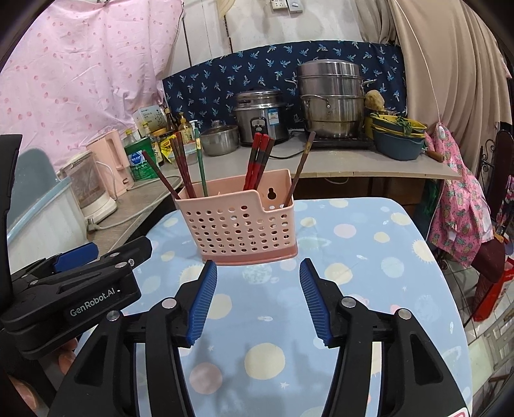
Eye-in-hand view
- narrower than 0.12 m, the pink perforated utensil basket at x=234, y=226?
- No
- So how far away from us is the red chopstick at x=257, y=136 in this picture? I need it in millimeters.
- 238 mm
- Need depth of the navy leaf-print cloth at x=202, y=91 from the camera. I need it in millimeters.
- 994 mm
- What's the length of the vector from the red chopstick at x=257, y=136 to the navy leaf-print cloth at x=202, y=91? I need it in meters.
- 1.048 m
